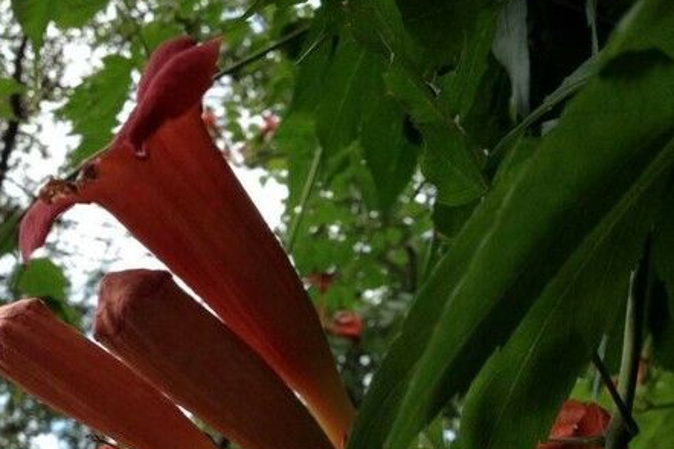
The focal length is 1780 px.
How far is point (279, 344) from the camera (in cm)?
26.1
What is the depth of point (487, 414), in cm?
26.0
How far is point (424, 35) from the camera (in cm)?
32.1
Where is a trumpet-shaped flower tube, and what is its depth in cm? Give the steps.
Location: (203, 225)
Opposite edges: (127, 121), (346, 432)
Apparent span = sqrt((346 - 127)^2 + (432 - 121)^2) = 380 px
True span ≈ 5.4 cm
Depth = focal length * true span / apparent span = 1780 * 5.4 / 380 = 25.3 cm
